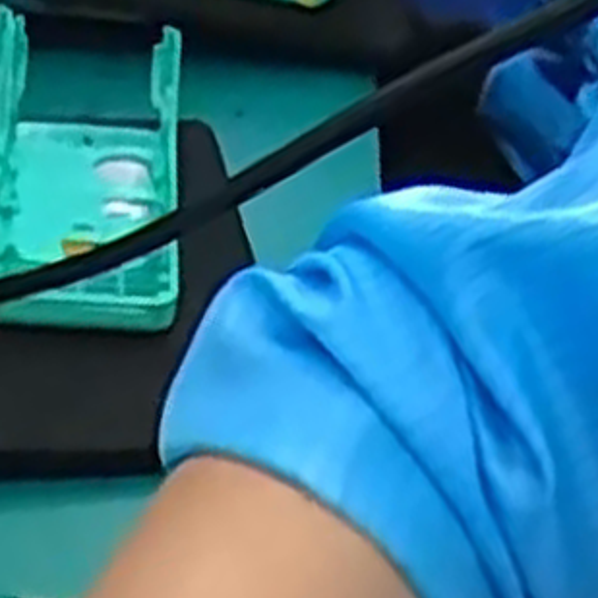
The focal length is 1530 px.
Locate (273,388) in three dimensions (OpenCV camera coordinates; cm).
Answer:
(-0.6, 1.9, 34.2)

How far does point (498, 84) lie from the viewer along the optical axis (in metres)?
1.02

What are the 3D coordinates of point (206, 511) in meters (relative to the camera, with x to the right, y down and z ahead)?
(-0.019, 0.043, 0.318)

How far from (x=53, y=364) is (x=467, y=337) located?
0.26 m

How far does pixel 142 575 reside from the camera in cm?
31.0

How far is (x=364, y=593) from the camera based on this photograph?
1.036ft

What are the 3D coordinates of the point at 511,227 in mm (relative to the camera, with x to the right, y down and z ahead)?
(43, -15, 318)

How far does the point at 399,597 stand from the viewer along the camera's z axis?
12.67 inches

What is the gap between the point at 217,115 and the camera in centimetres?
75.5

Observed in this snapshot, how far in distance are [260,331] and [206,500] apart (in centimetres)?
5.0

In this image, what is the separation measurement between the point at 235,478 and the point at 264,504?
0.42 inches

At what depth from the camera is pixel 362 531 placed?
1.051ft

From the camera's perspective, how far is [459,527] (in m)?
0.33

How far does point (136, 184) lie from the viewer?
0.67m

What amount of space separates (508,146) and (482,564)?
0.70m

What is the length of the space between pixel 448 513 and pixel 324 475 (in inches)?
1.11

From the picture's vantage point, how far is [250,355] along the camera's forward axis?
35.3cm
